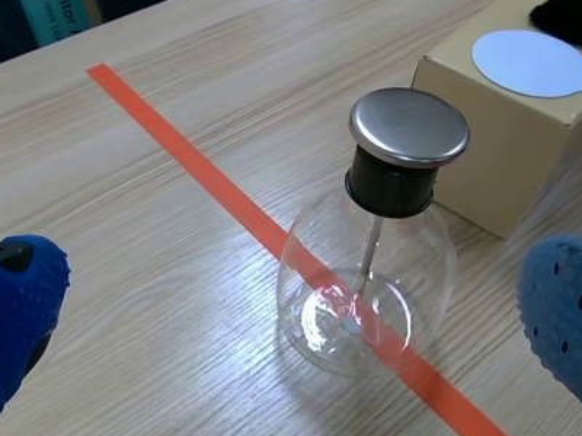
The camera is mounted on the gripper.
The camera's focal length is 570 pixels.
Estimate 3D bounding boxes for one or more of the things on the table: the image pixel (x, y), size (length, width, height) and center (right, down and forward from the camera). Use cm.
- clear glass bottle: [367, 271]; [8.4, 6.1, 15.3]; [3.8, 2.1, 28.7] cm

